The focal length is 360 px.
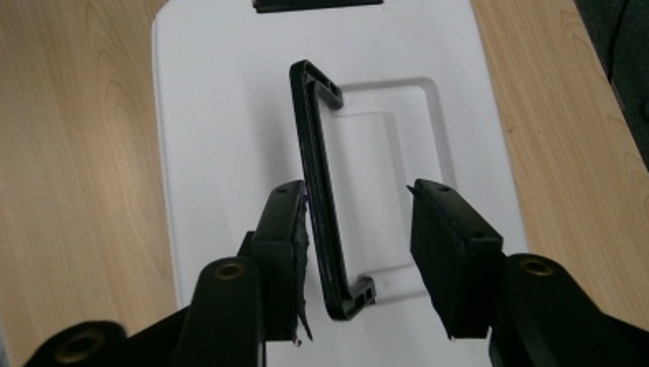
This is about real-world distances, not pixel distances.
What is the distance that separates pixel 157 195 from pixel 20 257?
11.6 cm

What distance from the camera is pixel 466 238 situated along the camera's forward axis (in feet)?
0.234

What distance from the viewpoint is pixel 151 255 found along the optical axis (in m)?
0.302

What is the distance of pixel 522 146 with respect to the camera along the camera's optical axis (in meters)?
0.345

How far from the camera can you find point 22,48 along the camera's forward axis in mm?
315

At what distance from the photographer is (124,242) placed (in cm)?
30.2

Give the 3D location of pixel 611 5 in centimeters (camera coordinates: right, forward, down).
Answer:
(95.2, 116.5, -58.8)

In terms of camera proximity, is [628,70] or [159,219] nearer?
[159,219]

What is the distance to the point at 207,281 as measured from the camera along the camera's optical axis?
0.217ft

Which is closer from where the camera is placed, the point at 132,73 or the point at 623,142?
the point at 132,73

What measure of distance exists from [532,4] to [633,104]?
1052 millimetres

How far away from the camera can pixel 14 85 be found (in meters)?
0.311

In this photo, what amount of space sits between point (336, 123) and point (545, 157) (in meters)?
0.269

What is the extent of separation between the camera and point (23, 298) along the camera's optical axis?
0.948 feet

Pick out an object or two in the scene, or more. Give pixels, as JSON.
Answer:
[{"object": "raised handle", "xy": [324, 190]}]

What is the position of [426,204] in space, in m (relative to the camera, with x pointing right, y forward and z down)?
(0.026, 0.091, 0.005)

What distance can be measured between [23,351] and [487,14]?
0.512m

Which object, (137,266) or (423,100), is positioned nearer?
(423,100)
